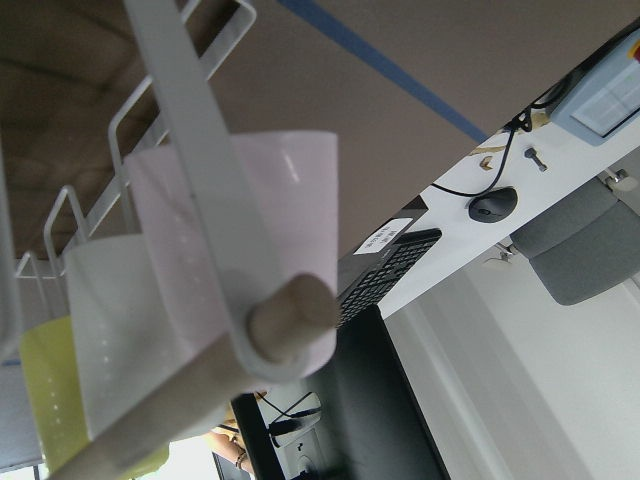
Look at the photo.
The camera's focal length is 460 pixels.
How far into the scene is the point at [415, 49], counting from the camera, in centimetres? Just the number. 29.2
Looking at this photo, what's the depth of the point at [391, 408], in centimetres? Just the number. 58.0
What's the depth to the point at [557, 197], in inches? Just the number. 39.3
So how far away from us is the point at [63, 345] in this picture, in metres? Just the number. 0.223
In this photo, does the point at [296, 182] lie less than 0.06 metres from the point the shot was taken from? No.
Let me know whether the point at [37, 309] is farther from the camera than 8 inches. Yes.
